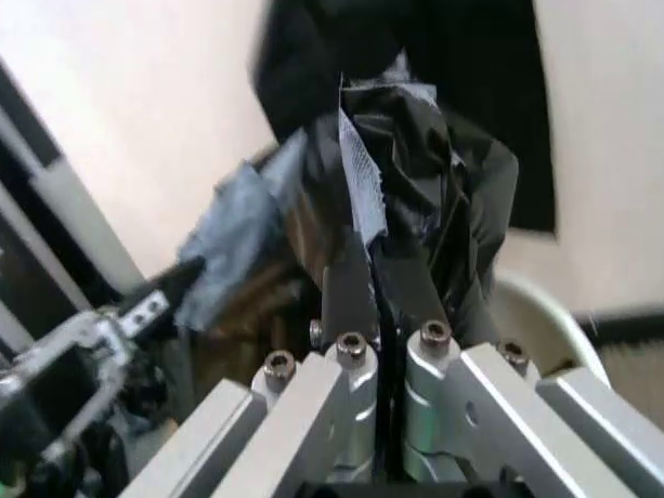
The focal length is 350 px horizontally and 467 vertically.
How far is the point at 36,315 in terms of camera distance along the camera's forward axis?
3.124 feet

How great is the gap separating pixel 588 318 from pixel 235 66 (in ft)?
1.863

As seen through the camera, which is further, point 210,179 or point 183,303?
point 210,179

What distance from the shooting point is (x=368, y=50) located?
0.379 meters

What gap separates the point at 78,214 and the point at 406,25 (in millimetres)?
994

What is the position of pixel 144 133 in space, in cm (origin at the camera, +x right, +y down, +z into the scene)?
(-29.9, -13.8, 55.7)

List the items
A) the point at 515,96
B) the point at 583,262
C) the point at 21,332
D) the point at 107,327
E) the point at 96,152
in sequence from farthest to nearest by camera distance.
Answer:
the point at 21,332 > the point at 96,152 > the point at 583,262 > the point at 515,96 > the point at 107,327

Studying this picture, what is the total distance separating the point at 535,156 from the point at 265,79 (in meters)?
0.301

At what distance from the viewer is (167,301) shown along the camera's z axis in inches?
9.15

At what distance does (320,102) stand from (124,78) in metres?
0.320

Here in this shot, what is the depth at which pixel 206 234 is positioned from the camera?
246 millimetres

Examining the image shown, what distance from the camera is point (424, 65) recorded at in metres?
0.370

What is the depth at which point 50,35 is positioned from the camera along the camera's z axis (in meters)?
0.516

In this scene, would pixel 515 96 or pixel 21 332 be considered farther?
pixel 21 332

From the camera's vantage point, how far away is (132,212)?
0.652 m

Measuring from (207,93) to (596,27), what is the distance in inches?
18.27

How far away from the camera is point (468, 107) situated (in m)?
0.372

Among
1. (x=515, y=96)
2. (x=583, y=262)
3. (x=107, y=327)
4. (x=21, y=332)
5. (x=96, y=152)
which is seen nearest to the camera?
(x=107, y=327)

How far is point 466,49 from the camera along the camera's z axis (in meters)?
0.344

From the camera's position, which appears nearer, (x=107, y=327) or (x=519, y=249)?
(x=107, y=327)

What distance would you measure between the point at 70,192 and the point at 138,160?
50.7cm

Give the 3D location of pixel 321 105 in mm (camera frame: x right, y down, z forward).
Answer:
(-13, -127, 415)

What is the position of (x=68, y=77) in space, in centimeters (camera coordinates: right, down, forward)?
(-41.2, -20.2, 54.4)
